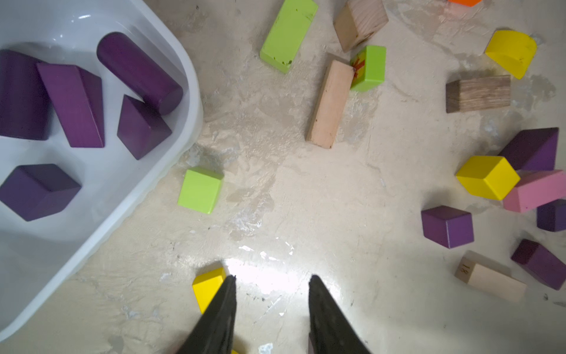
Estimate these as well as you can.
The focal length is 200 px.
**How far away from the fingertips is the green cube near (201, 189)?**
4 in

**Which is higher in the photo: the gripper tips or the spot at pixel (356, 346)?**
the gripper tips

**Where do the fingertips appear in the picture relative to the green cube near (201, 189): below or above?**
below

